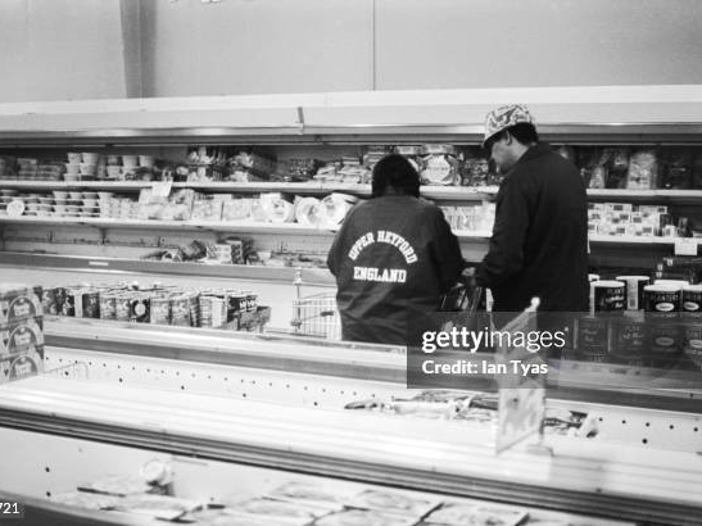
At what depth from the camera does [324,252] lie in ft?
21.5

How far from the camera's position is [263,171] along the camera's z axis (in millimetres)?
6402

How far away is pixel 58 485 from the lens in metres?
2.06

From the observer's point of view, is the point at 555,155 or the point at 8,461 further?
the point at 555,155

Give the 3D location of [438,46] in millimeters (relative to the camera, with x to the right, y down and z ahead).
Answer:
(688, -1706, 6205)

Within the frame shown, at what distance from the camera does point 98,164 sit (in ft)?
23.1

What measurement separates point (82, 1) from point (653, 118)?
16.3ft

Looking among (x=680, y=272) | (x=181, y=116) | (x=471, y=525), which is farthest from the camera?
(x=181, y=116)

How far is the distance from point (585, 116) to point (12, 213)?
17.1 ft

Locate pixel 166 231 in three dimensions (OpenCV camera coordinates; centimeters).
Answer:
(-168, -29, 712)

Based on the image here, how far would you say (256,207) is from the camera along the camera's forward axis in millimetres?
6182

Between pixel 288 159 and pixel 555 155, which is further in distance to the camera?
pixel 288 159

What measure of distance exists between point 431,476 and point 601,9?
4948mm

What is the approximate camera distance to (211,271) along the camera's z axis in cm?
637

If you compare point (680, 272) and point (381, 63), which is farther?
point (381, 63)

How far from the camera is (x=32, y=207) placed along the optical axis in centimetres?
724

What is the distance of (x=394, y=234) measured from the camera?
312cm

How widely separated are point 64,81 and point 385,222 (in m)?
5.19

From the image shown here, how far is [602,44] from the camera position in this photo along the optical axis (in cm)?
577

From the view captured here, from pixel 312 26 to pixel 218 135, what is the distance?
130 centimetres

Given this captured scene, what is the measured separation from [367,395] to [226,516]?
1075mm

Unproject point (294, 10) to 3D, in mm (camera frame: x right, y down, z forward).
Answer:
(-476, -2126, 6609)

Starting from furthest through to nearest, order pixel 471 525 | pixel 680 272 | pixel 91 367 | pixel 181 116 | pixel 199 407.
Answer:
pixel 181 116
pixel 680 272
pixel 91 367
pixel 199 407
pixel 471 525
